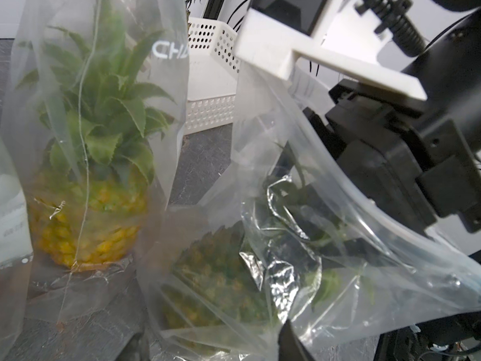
From the hand's current position, the pineapple @ (89, 222) is to the left.
